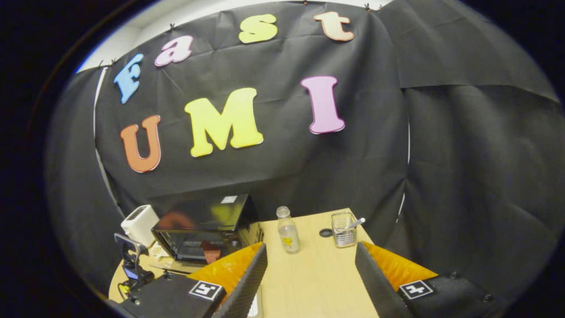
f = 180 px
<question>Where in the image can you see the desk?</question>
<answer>[312, 301]</answer>
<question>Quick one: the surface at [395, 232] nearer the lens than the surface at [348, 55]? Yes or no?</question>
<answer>No.</answer>
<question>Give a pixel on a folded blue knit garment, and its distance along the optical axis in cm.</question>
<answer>I can't see the folded blue knit garment here.</answer>
